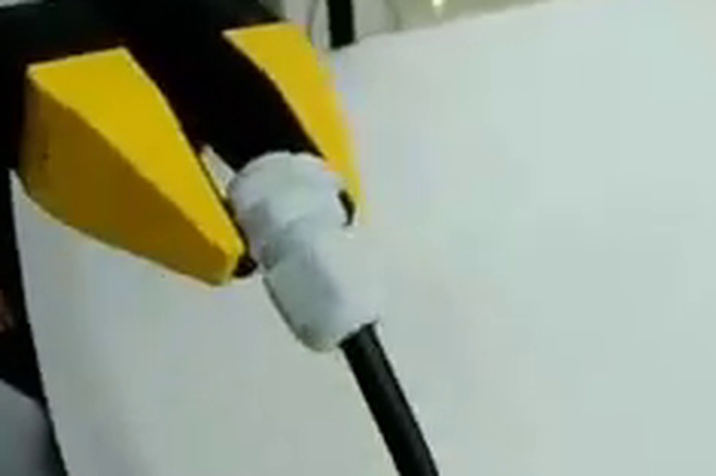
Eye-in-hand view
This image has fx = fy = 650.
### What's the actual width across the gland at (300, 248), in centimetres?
1.6 centimetres

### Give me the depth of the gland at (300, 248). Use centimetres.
9.8 centimetres

